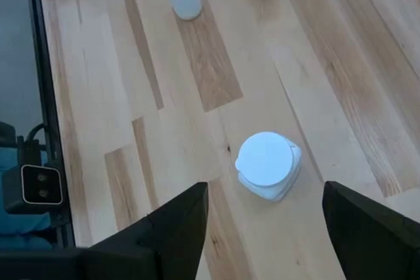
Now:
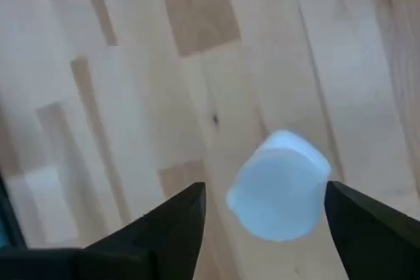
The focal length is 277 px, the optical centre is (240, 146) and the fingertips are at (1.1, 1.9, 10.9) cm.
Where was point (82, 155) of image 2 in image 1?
[132, 184]
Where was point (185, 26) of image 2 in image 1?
[208, 93]
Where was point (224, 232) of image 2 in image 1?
[237, 234]
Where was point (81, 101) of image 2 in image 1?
[137, 146]
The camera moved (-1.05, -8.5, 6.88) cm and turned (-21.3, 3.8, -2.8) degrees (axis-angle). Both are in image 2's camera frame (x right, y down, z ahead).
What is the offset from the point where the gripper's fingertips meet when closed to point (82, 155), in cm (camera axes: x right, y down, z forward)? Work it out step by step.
Match in image 1: (132, 184)
Lens distortion: small
Without the rotation = (132, 184) rotated by (21.3, -3.8, 2.8) degrees = (108, 73)
Disparity in y = 73 − 155 = -82 px
Pixels from centre = 73 − 146 = -73 px
Depth = (focal length × move down − pixels from centre × move ahead) ÷ disparity = (277 × (-8.5) − (-73) × 6.88) ÷ (-82) = (-2354.5 − (-502.24)) ÷ (-82) = -1852.26 ÷ (-82) = 22.6 cm
Right of the camera = (x − centre x) × depth ÷ focal length = (82 − 240) × 22.6 ÷ 277 = -12.9 cm
Down from the camera = (y − centre y) × depth ÷ focal length = (155 − 146) × 22.6 ÷ 277 = 0.7 cm
From the fingertips = (right, down, depth) − fingertips = (-12.9, 0.7, 22.6) − (1.1, 1.9, 10.9) = (-14.0, -1.2, 11.7) cm
Between the fingers? no
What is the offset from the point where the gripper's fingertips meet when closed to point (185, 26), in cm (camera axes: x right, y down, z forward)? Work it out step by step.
Match in image 1: (208, 93)
Lens distortion: small
Without the rotation = (208, 93) rotated by (21.3, -3.8, 2.8) degrees = (188, -32)
Disparity in y = -32 − 26 = -58 px
Pixels from centre = -32 − 146 = -178 px
Depth = (focal length × move down − pixels from centre × move ahead) ÷ disparity = (277 × (-8.5) − (-178) × 6.88) ÷ (-58) = (-2354.5 − (-1224.64)) ÷ (-58) = -1129.86 ÷ (-58) = 19.5 cm
Right of the camera ≈ -3.9 cm
Down from the camera ≈ -8.6 cm
From the fingertips = (right, down, depth) − fingertips = (-3.9, -8.6, 19.5) − (1.1, 1.9, 10.9) = (-5.0, -10.5, 8.6) cm
Between the fingers? no
